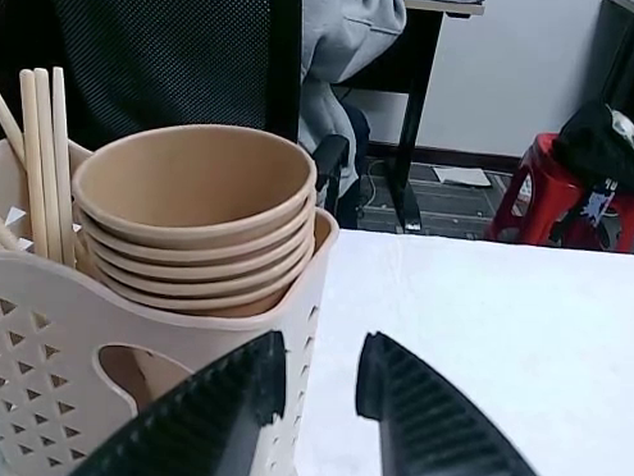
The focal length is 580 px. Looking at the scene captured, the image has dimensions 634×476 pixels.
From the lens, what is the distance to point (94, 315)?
0.192 m

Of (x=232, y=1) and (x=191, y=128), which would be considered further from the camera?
(x=232, y=1)

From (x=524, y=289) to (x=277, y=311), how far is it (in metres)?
0.357

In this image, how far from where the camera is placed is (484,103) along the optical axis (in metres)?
2.246

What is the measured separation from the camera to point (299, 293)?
0.185 metres

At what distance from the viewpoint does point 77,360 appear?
0.212 metres

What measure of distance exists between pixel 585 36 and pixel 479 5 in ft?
2.378

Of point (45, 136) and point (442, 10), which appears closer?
point (45, 136)

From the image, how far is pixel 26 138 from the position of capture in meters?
0.236

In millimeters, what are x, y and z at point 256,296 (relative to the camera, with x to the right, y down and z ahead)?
(-19, 18, 178)

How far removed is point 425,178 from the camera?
2.315 meters

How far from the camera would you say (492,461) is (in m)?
0.087

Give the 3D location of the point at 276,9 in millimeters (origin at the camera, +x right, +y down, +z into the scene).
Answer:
(-42, -236, 610)

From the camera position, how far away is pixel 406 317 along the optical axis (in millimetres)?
431

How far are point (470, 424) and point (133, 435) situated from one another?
5.6cm

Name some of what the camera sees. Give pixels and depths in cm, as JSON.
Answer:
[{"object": "standing chopsticks", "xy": [41, 161], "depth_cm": 23.9}]

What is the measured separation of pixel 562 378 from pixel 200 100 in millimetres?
509
